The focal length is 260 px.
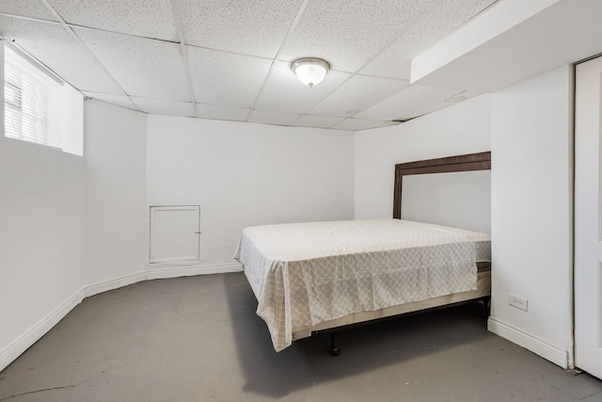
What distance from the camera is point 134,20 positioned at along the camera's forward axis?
1.62 m

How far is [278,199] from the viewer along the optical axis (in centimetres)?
427

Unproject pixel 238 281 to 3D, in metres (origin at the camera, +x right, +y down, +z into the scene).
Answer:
(-0.87, 1.11, 3.64)

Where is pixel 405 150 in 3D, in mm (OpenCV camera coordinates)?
(1588, -769, 3953)

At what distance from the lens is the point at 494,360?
193 cm

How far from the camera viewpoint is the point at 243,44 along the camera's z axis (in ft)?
6.26

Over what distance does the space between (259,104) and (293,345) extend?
2.67m

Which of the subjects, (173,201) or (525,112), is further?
(173,201)

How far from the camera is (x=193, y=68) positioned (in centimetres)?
228

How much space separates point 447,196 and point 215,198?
3186 mm

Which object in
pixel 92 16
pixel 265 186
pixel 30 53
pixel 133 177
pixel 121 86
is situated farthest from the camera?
pixel 265 186

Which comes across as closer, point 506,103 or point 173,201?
point 506,103

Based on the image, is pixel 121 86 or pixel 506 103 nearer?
pixel 506 103

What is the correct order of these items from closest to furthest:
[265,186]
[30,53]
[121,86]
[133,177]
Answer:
1. [30,53]
2. [121,86]
3. [133,177]
4. [265,186]

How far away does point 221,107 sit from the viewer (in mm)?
3381

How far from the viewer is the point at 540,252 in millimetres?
1992

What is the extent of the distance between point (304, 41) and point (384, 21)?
0.55 meters

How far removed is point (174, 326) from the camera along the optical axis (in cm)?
241

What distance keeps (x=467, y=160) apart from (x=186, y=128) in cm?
372

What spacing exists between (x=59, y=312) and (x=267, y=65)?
2.99 m

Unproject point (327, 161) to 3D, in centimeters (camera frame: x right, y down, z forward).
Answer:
(47, -69, 457)

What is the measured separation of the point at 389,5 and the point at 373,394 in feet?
7.55

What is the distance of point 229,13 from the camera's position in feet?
5.15
